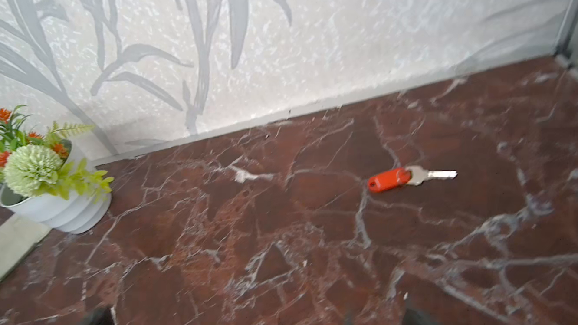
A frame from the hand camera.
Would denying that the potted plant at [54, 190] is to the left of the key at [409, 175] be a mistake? yes
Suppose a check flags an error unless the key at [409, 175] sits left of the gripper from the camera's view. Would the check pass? no
